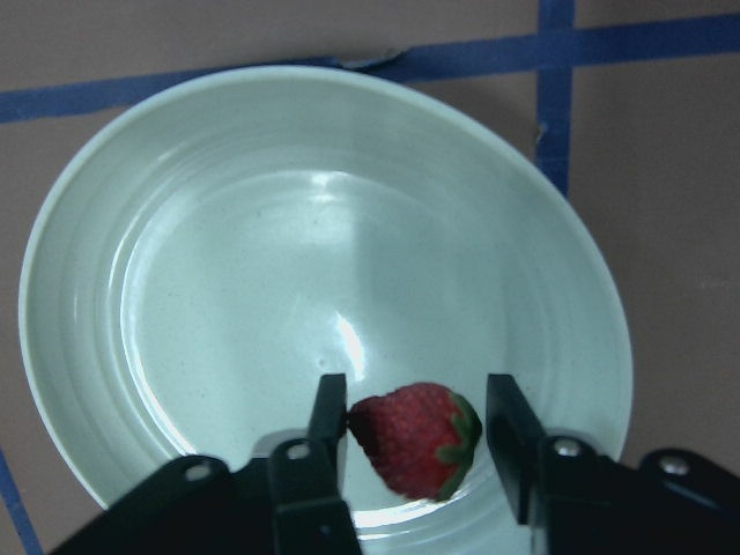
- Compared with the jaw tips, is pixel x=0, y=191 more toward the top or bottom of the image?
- top
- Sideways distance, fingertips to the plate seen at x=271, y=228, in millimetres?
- 47 millimetres to the left
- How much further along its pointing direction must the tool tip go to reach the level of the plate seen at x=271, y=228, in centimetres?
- 2.6 centimetres
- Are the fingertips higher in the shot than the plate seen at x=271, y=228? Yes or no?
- no
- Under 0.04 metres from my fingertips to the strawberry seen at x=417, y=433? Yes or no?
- yes
